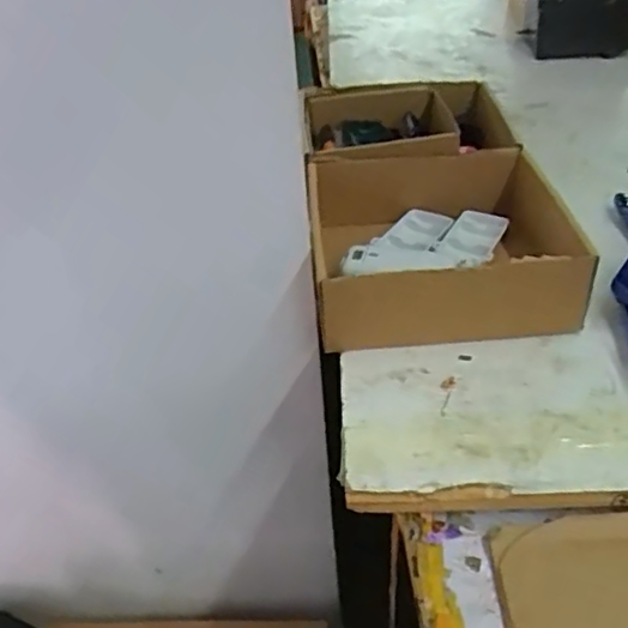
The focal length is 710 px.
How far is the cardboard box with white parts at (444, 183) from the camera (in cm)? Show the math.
Opposite edges: (312, 256), (597, 256)
Physical size ≈ 26.8 cm
Size in pixels = 597 - 312 = 285 px
Depth = focal length * physical size / size in pixels = 710 * 26.8 / 285 = 66.8 cm
